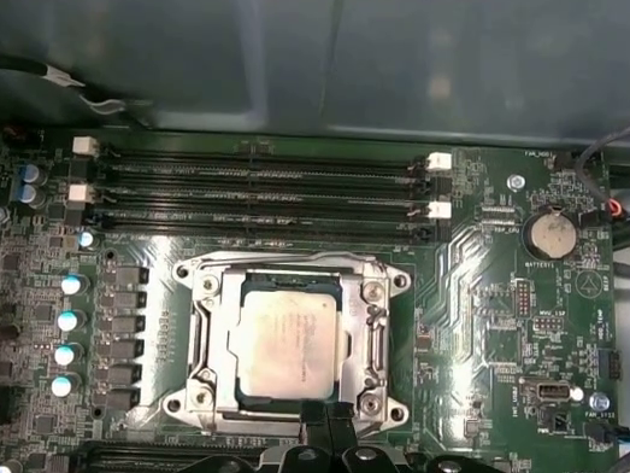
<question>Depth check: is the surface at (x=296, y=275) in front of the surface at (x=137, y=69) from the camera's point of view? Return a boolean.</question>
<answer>False</answer>
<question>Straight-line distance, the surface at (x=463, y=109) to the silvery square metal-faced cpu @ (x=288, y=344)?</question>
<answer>About 115 millimeters</answer>
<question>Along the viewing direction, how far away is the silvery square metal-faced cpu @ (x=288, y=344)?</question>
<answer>About 195 millimeters</answer>
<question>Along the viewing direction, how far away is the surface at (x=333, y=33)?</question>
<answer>About 136 millimeters</answer>
